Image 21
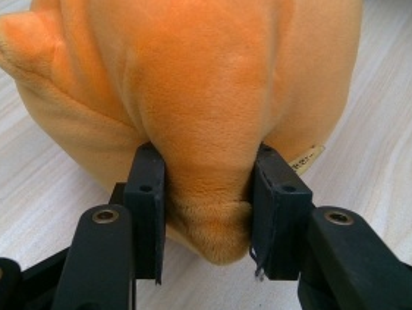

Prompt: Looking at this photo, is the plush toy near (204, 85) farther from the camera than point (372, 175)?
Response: No

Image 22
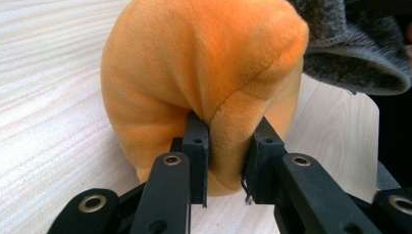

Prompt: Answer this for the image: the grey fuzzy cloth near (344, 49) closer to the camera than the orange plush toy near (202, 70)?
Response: No

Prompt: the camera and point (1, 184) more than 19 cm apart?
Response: No

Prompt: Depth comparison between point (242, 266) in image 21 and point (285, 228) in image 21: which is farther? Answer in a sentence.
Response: Looking at point (242, 266) in image 21 and point (285, 228) in image 21, the one further back is point (242, 266) in image 21.

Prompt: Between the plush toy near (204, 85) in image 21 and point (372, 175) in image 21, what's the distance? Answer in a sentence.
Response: The 3D distance between the plush toy near (204, 85) in image 21 and point (372, 175) in image 21 comes to 13.6 cm.

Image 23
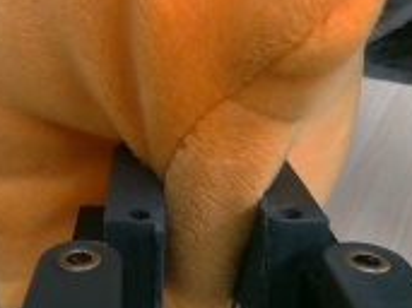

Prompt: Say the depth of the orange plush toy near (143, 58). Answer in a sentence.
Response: The distance between the lens and the orange plush toy near (143, 58) is 7.6 cm.

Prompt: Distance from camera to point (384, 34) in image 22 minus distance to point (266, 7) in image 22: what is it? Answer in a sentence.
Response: The camera's distance to point (384, 34) in image 22 is greater than its distance to point (266, 7) in image 22 by 6.3 cm.

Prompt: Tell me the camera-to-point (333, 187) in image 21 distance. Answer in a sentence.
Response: The distance from the camera to point (333, 187) in image 21 is 17.0 cm.

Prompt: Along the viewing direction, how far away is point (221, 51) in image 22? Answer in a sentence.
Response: From the lens, point (221, 51) in image 22 is about 7.1 cm away.

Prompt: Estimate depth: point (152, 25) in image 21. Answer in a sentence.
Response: Relative to the camera, point (152, 25) in image 21 sits at a depth of 8.7 cm.

